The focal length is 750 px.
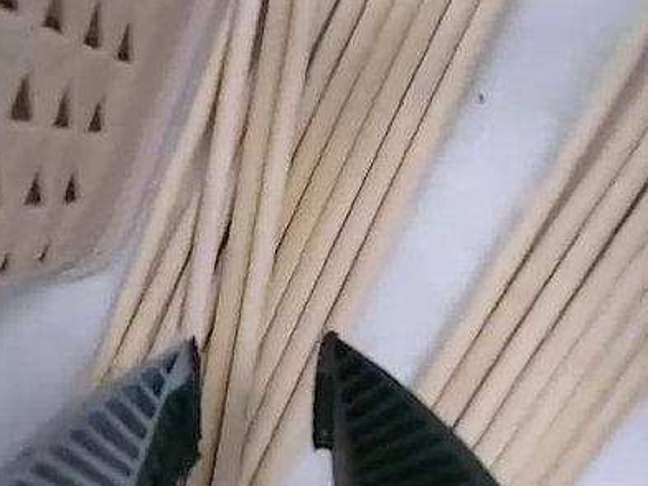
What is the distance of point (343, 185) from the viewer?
0.555ft

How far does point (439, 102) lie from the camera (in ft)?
0.55

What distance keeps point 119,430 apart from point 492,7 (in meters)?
0.12

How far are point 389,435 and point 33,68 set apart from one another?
0.264 feet

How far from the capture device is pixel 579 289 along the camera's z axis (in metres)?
0.17

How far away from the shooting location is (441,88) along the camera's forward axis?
168mm

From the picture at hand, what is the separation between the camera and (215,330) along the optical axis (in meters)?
0.17

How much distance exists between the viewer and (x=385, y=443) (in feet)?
0.36

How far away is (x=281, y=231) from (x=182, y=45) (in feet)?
0.16

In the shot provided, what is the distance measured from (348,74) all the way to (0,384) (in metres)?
0.12

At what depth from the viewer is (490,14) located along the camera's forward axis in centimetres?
16.6

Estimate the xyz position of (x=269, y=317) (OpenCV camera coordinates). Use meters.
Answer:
(-0.012, 0.017, 0.170)

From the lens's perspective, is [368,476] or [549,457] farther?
[549,457]

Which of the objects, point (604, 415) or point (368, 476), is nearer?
point (368, 476)

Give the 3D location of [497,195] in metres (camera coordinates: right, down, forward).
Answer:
(0.038, -0.011, 0.171)

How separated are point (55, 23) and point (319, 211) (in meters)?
0.07

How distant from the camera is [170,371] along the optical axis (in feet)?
0.41

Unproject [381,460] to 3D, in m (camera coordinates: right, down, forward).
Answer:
(0.008, 0.030, 0.106)

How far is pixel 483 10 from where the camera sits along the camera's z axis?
165 millimetres

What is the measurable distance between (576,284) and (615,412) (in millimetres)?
30
